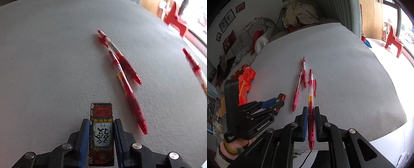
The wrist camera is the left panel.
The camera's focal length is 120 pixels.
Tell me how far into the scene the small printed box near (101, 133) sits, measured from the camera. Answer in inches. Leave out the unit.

4.3

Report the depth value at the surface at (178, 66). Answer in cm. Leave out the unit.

23.6

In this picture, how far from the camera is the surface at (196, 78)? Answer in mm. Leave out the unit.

230

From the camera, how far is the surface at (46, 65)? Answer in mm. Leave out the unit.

179

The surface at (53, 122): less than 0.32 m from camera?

Yes

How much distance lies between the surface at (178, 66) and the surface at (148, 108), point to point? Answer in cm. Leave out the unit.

14.4

